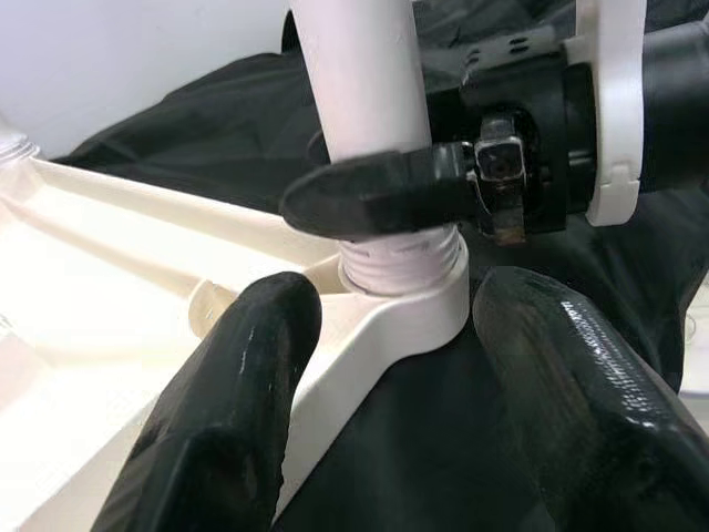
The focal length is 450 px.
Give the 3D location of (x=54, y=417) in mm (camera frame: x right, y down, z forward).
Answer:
(-134, 68, 194)

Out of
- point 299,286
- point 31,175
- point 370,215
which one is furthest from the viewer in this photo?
point 31,175

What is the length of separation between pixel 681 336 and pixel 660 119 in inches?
3.75

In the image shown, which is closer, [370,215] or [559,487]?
[559,487]

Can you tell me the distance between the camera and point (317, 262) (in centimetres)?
20.9

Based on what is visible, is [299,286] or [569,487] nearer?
[569,487]

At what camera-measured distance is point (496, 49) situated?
13.9 cm

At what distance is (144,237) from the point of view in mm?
281

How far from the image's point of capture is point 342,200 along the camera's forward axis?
140mm

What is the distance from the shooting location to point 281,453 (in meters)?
0.069

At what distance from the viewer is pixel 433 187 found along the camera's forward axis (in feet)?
0.426

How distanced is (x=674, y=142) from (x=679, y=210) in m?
0.110

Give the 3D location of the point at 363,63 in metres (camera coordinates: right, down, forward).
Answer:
(0.001, -0.061, 0.138)

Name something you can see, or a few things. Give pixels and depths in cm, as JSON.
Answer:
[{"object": "socket", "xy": [404, 299], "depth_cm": 17.1}]

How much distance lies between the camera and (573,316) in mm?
69

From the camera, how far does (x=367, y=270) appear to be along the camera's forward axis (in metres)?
0.171

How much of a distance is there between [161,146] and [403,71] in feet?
1.204

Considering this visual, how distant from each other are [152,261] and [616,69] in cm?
23.8
